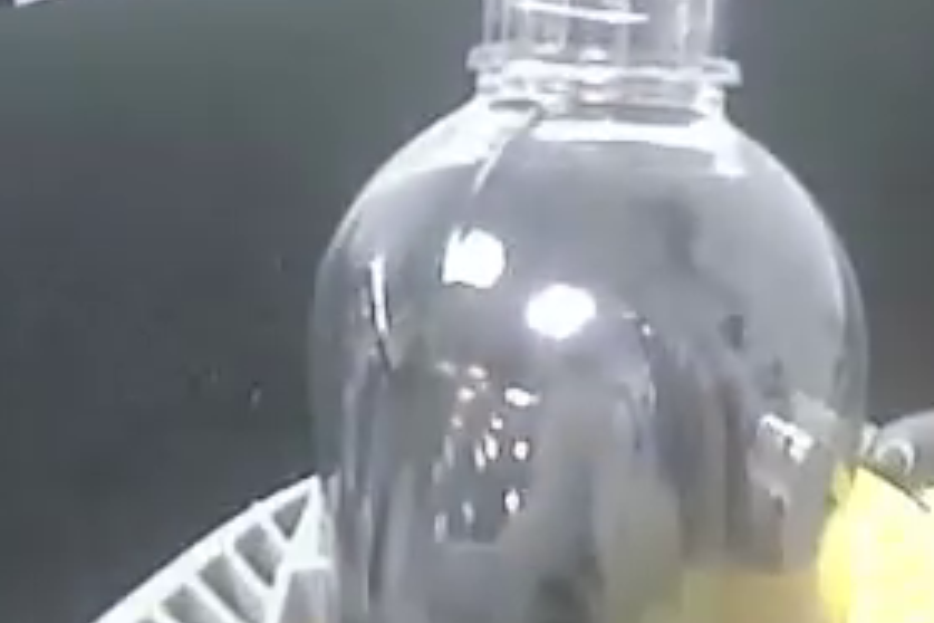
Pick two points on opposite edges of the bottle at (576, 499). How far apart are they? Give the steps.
Physical size ≈ 3.7 cm
Endpoints: (326, 499), (835, 499)
Size in the image = 835 - 326 = 509 px
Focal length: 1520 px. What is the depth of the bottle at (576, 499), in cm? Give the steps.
Distance from the camera = focal length * physical size / size in the image = 1520 * 3.7 / 509 = 11.0 cm
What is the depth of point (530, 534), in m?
0.105
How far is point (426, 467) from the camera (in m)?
0.108
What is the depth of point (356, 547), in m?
0.110
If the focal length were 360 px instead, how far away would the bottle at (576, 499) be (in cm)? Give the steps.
Distance from the camera = focal length * physical size / size in the image = 360 * 3.7 / 509 = 2.6 cm
